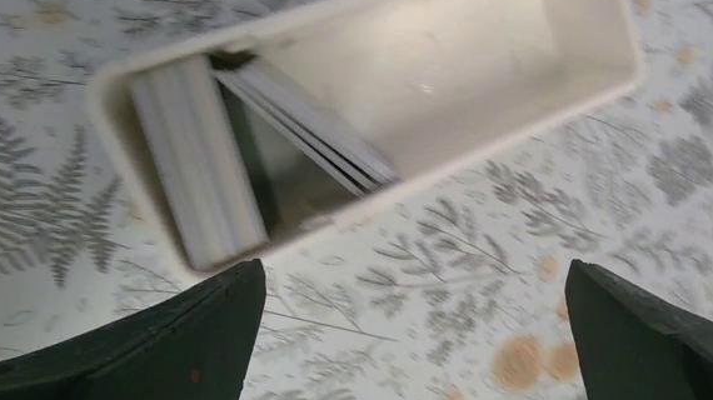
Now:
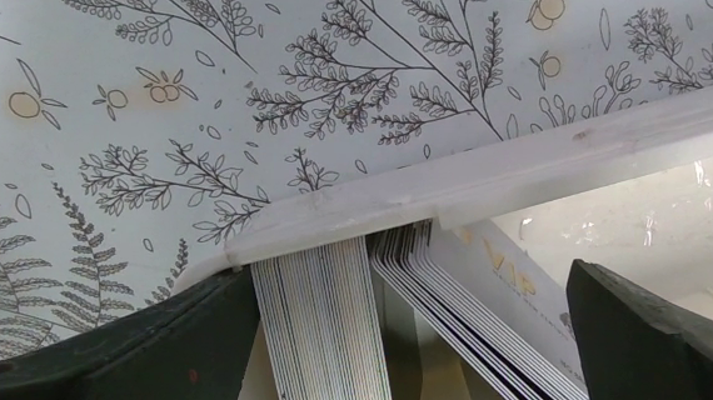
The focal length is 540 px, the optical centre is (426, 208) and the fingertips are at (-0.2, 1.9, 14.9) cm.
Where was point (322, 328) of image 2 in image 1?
[185, 121]
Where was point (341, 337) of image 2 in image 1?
[200, 128]
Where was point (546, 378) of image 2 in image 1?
[352, 151]
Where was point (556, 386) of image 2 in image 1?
[360, 157]
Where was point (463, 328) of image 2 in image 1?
[288, 118]
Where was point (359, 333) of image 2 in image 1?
[212, 124]
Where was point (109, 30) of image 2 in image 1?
out of view
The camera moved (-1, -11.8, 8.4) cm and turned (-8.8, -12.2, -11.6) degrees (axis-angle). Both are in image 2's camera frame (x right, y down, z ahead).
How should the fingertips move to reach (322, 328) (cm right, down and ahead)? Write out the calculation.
Match in image 1: (185, 121)
Lens distortion: small
Corrected for the turn = (185, 121) rotated by (8.8, 12.2, 11.6) degrees = (335, 7)
Disparity in y = 7 - 328 = -321 px
Pixels from centre = 7 - 208 = -201 px
Depth = (focal length * move down - pixels from centre * move ahead) / disparity = (540 * (-11.8) - (-201) * 8.4) / (-321) = (-6372 - (-1688.4)) / (-321) = -4683.6 / (-321) = 14.6 cm
Right of the camera = (x - centre x) * depth / focal length = (322 - 426) * 14.6 / 540 = -2.8 cm
Down from the camera = (y - centre y) * depth / focal length = (328 - 208) * 14.6 / 540 = 3.2 cm
Offset = (right, down, depth) - fingertips = (-2.8, 3.2, 14.6) - (-0.2, 1.9, 14.9) = (-2.6, 1.3, -0.3) cm
Between the fingers? maybe
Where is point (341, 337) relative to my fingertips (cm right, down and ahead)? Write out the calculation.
Match in image 1: (200, 128)
Lens distortion: small
Corrected for the turn = (200, 128) rotated by (8.8, 12.2, 11.6) degrees = (347, 16)
Disparity in y = 16 - 337 = -321 px
Pixels from centre = 16 - 208 = -192 px
Depth = (focal length * move down - pixels from centre * move ahead) / disparity = (540 * (-11.8) - (-192) * 8.4) / (-321) = (-6372 - (-1612.8)) / (-321) = -4759.2 / (-321) = 14.8 cm
Right of the camera = (x - centre x) * depth / focal length = (341 - 426) * 14.8 / 540 = -2.3 cm
Down from the camera = (y - centre y) * depth / focal length = (337 - 208) * 14.8 / 540 = 3.5 cm
Offset = (right, down, depth) - fingertips = (-2.3, 3.5, 14.8) - (-0.2, 1.9, 14.9) = (-2.1, 1.6, -0.1) cm
Between the fingers? maybe
